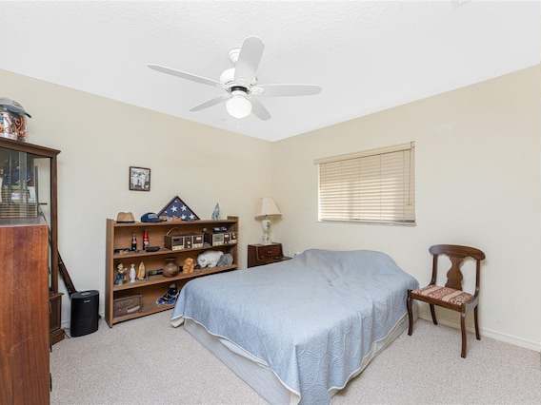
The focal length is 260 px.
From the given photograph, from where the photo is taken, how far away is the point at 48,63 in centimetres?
225

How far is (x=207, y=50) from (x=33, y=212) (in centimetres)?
206

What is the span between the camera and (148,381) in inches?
74.5

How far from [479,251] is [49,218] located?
4.01m

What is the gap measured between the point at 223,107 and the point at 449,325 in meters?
3.44

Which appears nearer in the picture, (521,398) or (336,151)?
(521,398)

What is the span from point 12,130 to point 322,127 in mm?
3382

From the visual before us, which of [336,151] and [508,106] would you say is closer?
[508,106]

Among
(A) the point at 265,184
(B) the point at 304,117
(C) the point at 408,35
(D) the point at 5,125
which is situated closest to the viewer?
(C) the point at 408,35

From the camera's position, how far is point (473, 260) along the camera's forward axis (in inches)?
99.1

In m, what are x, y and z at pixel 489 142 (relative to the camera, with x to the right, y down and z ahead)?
(2.05, -0.57, 2.43)

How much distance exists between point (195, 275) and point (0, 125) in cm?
230

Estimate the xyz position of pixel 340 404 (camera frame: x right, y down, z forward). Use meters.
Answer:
(0.44, 1.27, 1.64)

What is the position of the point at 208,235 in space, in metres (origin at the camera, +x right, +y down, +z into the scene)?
(-0.86, 0.46, 3.65)

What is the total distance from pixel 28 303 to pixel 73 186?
2.59 metres

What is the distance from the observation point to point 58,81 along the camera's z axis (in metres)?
2.59

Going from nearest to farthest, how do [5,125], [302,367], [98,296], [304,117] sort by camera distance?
[302,367]
[5,125]
[98,296]
[304,117]

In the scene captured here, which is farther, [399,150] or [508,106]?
[399,150]

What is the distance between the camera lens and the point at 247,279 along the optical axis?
104 inches

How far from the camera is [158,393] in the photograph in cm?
178

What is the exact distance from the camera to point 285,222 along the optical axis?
4384 millimetres

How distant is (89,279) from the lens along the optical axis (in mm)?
2871

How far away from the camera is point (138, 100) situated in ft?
9.85
